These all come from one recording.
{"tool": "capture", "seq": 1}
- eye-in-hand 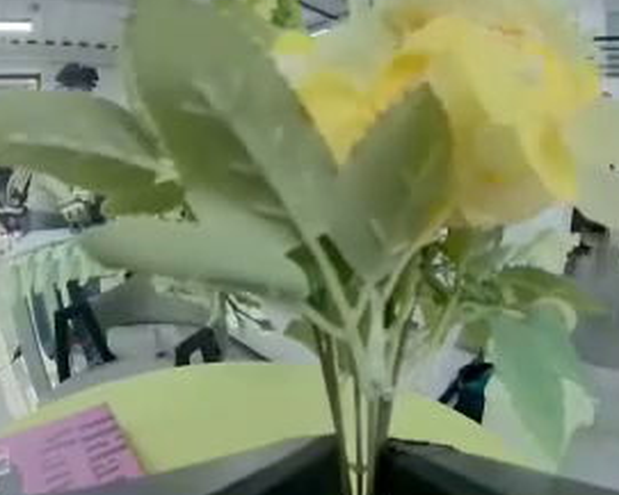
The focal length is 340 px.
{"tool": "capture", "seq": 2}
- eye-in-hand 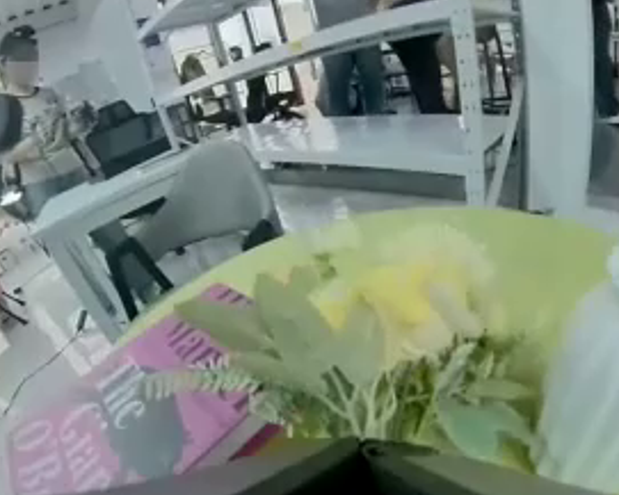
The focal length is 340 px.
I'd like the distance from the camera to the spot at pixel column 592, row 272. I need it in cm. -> About 26.8 cm.
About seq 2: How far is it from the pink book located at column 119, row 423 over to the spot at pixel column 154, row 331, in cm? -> Roughly 9.8 cm in a straight line.
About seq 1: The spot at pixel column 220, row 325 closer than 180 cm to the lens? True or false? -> true
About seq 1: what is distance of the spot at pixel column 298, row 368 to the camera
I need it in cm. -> Depth: 48.2 cm.
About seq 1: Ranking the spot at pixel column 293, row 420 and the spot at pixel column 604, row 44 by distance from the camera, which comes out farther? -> The more distant is the spot at pixel column 604, row 44.
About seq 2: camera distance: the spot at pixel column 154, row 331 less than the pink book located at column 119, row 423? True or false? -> false
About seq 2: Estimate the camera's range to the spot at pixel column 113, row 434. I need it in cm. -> The spot at pixel column 113, row 434 sits about 21.5 cm away.
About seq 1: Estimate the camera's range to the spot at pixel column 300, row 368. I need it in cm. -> That's 48.2 cm.
